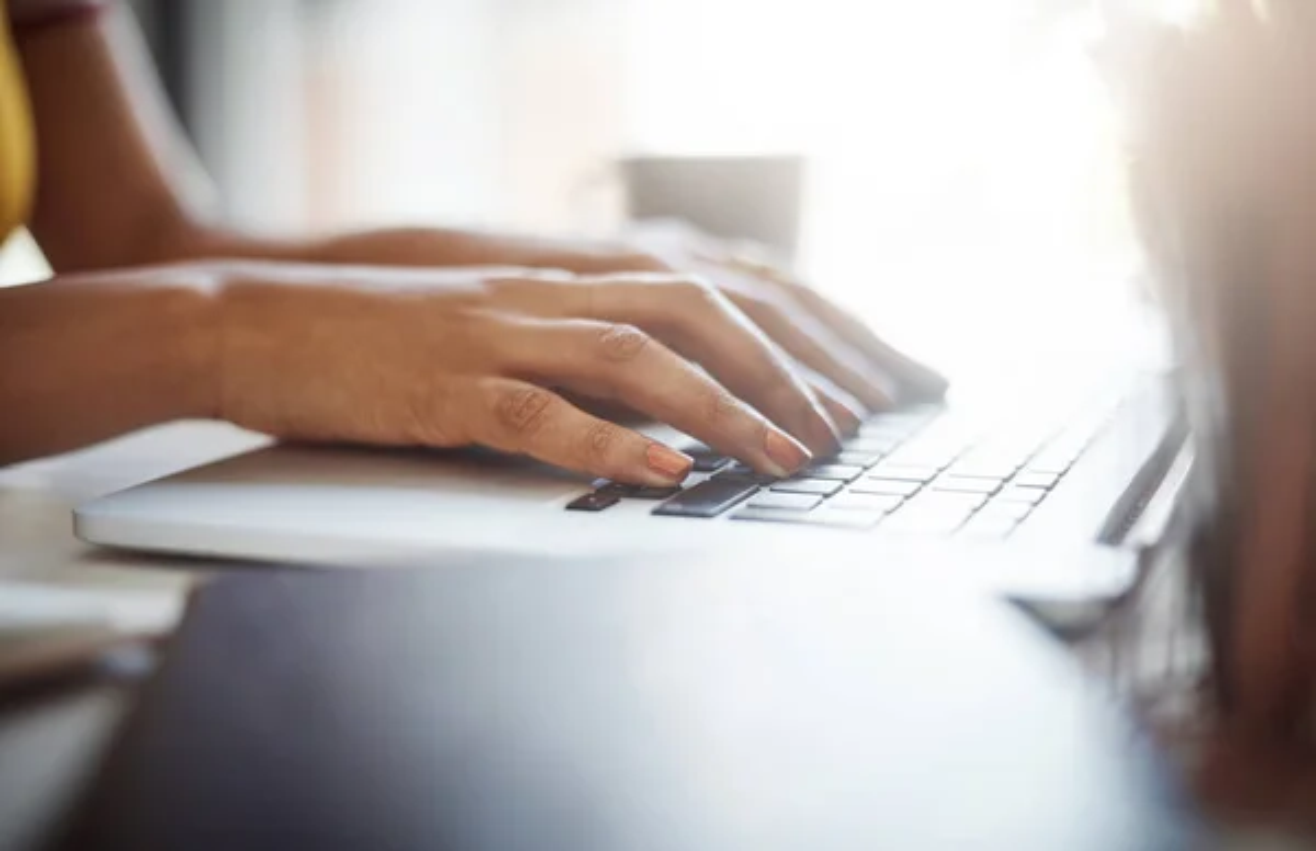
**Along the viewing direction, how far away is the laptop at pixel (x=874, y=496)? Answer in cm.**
49.0 cm

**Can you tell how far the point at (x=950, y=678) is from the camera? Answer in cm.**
37.9 cm

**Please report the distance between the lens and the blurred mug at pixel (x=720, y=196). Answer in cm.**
91.4 cm

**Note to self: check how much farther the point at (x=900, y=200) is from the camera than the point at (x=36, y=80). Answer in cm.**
32.5 cm

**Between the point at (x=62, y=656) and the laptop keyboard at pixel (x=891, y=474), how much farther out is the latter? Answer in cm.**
8.6 cm

